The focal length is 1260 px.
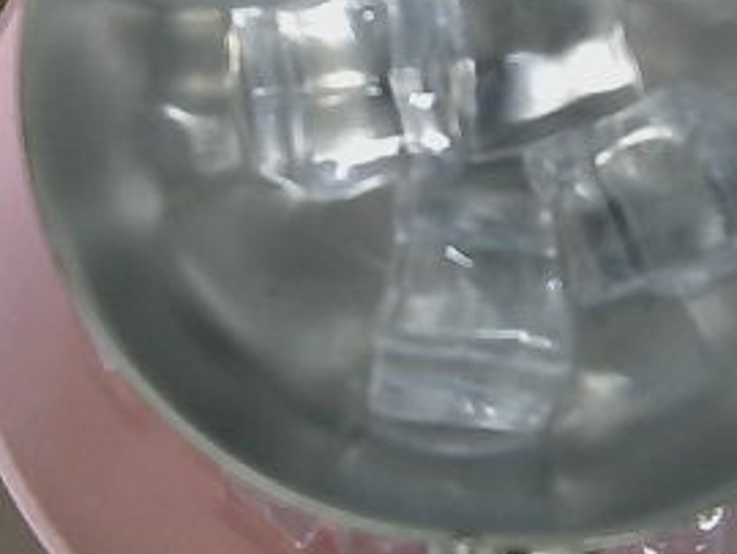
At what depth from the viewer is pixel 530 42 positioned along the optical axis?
0.140 m

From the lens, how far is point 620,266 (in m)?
0.133

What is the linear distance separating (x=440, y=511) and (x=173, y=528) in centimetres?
15.7

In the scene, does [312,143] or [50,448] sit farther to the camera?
[50,448]

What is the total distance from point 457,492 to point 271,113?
46 millimetres

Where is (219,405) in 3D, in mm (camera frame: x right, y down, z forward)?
(-15, 13, 127)

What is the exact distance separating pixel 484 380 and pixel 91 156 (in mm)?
48

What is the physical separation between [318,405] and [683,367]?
0.122 feet

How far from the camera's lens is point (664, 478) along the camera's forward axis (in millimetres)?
123

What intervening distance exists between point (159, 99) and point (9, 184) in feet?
0.424

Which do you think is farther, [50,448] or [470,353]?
[50,448]

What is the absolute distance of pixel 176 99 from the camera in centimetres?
13.8

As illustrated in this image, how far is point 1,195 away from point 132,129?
0.129m

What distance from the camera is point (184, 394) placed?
12.7cm

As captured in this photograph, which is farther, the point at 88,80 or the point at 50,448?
the point at 50,448

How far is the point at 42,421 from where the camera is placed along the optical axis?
253mm

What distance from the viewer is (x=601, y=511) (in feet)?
0.396

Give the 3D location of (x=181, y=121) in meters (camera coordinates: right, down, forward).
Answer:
(-0.020, -0.017, 0.137)

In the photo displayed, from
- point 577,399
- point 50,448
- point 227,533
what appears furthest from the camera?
point 227,533

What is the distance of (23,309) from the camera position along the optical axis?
0.847 ft

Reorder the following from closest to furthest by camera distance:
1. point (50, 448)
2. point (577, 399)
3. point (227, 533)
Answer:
point (577, 399), point (50, 448), point (227, 533)

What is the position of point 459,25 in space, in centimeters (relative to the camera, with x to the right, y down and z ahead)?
(1.0, -2.8, 14.0)

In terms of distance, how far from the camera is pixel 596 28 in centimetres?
14.0
